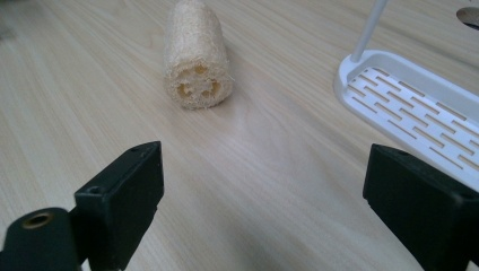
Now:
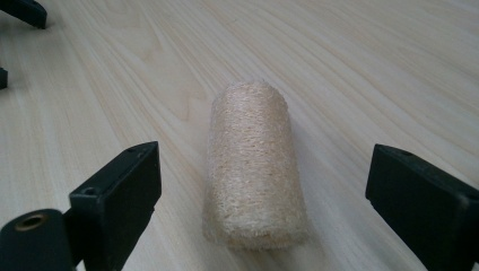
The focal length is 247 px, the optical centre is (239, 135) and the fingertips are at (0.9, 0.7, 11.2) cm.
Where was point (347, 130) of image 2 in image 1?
[267, 44]
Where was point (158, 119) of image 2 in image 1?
[128, 48]
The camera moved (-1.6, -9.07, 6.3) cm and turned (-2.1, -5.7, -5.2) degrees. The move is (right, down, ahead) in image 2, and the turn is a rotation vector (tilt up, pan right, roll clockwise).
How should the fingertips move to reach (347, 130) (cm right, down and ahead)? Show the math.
Same point in image 1: (267, 44)
Lens distortion: small
Corrected for the turn = (267, 44) rotated by (2.1, 5.7, 5.2) degrees = (302, 36)
Disparity in y = 36 - 130 = -94 px
Pixels from centre = 36 - 135 = -99 px
Depth = (focal length * move down - pixels from centre * move ahead) / disparity = (247 * (-9.07) - (-99) * 6.3) / (-94) = (-2240.29 - (-623.7)) / (-94) = -1616.59 / (-94) = 17.2 cm
Right of the camera = (x - centre x) * depth / focal length = (347 - 239) * 17.2 / 247 = 7.5 cm
Down from the camera = (y - centre y) * depth / focal length = (130 - 135) * 17.2 / 247 = -0.3 cm
Offset = (right, down, depth) - fingertips = (7.5, -0.3, 17.2) - (0.9, 0.7, 11.2) = (6.6, -1.0, 6.0) cm
Between the fingers? no
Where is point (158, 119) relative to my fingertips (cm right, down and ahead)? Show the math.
Same point in image 1: (128, 48)
Lens distortion: small
Corrected for the turn = (128, 48) rotated by (2.1, 5.7, 5.2) degrees = (163, 33)
Disparity in y = 33 - 119 = -86 px
Pixels from centre = 33 - 135 = -102 px
Depth = (focal length * move down - pixels from centre * move ahead) / disparity = (247 * (-9.07) - (-102) * 6.3) / (-86) = (-2240.29 - (-642.6)) / (-86) = -1597.69 / (-86) = 18.6 cm
Right of the camera = (x - centre x) * depth / focal length = (158 - 239) * 18.6 / 247 = -6.1 cm
Down from the camera = (y - centre y) * depth / focal length = (119 - 135) * 18.6 / 247 = -1.2 cm
Offset = (right, down, depth) - fingertips = (-6.1, -1.2, 18.6) - (0.9, 0.7, 11.2) = (-7.0, -1.9, 7.4) cm
Between the fingers? no
